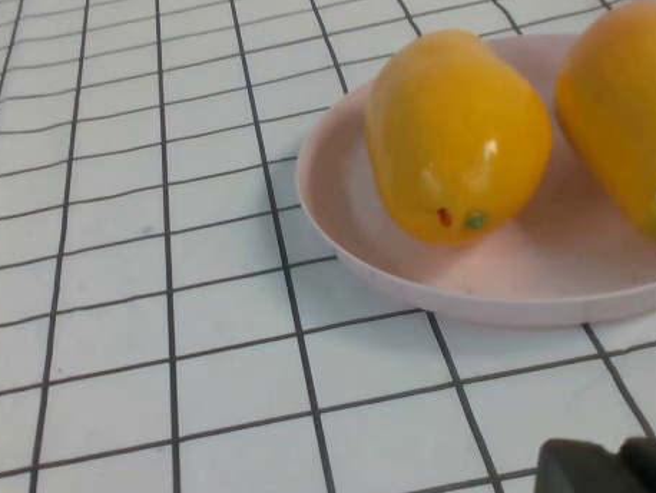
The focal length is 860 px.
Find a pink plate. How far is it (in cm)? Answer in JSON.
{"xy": [567, 262], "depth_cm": 32.7}
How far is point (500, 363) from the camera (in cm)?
30.0
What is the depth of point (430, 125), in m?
0.31
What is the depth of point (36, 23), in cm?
63.7
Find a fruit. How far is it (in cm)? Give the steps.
Position in the image: (459, 138)
Edges: (385, 205), (517, 73)
Apparent size = √((517 - 385)² + (205 - 73)²) = 187 px
True size ≈ 6.8 cm
Depth = focal length · true size / apparent size = 860 · 6.8 / 187 = 31.3 cm
